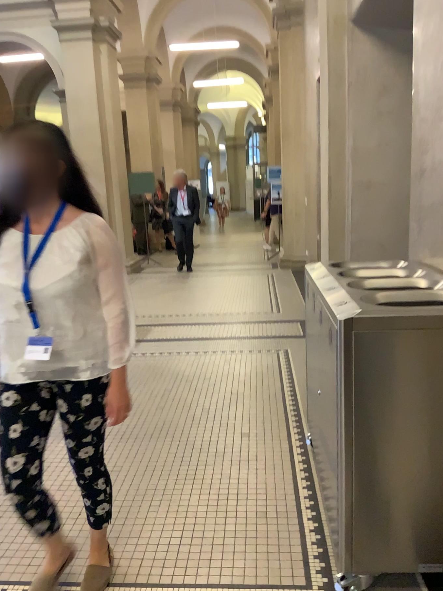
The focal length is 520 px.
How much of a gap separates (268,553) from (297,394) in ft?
5.35

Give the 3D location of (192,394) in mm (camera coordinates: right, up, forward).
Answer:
(-208, -704, 3725)

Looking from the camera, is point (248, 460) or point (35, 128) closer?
point (35, 128)

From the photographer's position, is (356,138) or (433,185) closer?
(433,185)

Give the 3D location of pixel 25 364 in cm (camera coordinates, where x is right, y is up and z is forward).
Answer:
(-63, -22, 168)

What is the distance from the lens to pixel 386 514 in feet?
5.67

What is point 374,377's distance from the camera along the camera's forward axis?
1631 millimetres

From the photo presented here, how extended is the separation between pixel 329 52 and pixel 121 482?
406 cm

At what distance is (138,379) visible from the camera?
4101 millimetres

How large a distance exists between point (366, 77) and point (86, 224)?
3526mm

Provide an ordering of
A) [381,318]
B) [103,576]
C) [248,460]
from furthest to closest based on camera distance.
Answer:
[248,460]
[103,576]
[381,318]

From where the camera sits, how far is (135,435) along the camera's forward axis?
3090 mm

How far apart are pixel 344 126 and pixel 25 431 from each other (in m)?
3.85

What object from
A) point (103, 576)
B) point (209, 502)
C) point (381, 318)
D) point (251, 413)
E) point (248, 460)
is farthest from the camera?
point (251, 413)

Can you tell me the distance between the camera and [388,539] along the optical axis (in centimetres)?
173

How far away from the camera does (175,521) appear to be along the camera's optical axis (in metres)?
2.27

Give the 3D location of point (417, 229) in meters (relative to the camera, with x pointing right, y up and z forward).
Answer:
(1.01, 0.34, 2.67)

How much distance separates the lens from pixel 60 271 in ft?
5.39

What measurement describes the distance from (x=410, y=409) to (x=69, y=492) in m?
1.29

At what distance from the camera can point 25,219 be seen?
1.73 meters

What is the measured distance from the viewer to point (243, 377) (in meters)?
3.98

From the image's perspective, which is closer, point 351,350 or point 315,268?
point 351,350

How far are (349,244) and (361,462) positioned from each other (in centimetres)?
332
